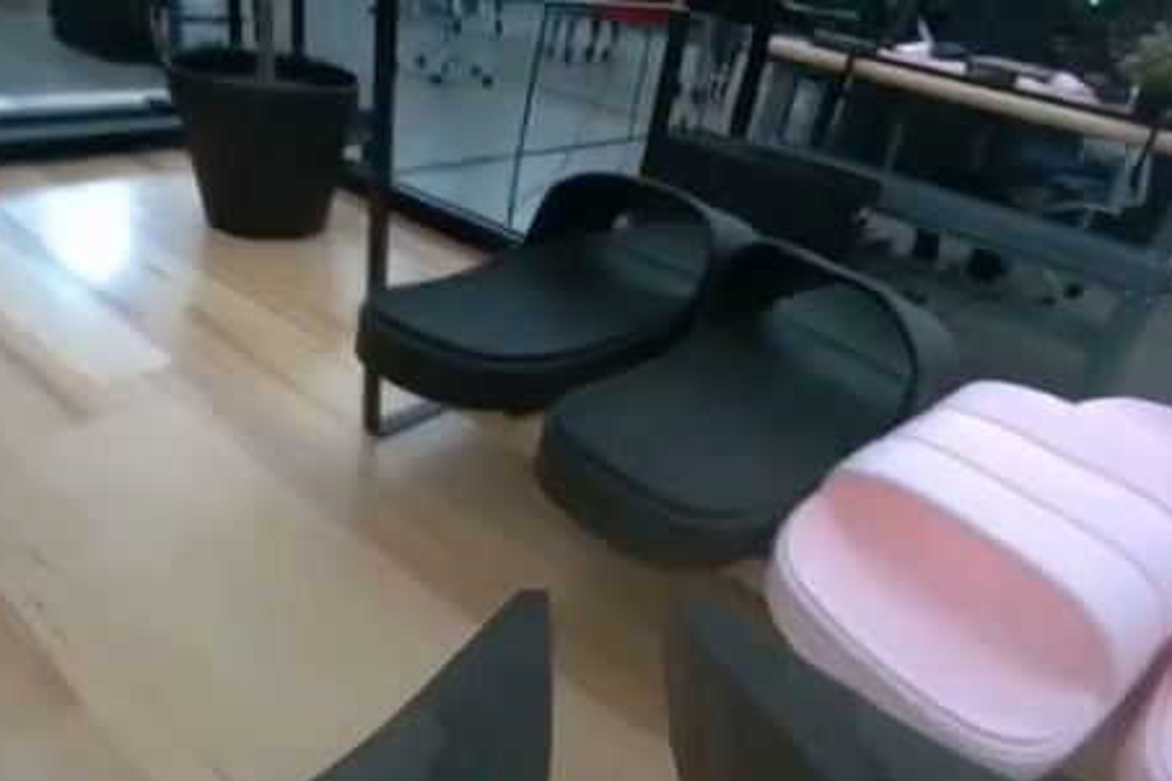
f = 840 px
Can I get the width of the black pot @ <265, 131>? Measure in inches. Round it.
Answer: Something like 4 in.
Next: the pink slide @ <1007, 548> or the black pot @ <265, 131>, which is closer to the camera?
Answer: The pink slide, I think.
